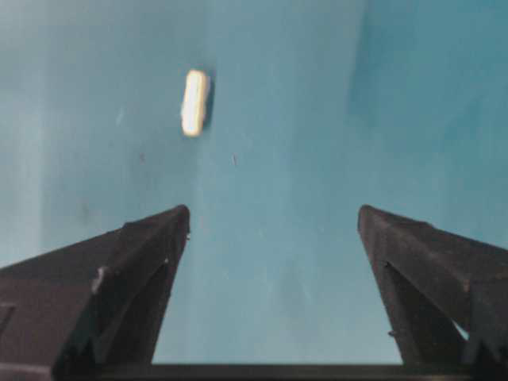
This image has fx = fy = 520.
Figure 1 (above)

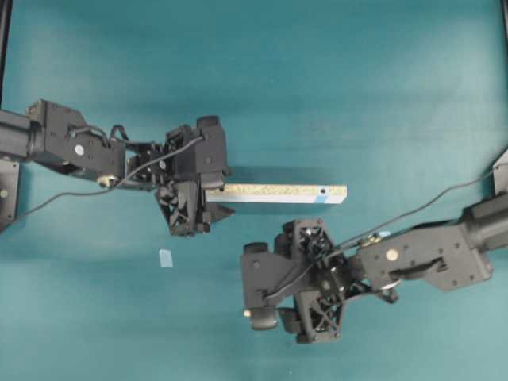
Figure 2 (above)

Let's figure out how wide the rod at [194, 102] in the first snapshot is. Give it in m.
0.011 m
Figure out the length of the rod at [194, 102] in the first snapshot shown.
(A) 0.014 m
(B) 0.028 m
B
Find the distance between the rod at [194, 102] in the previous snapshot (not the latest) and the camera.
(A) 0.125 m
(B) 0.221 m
B
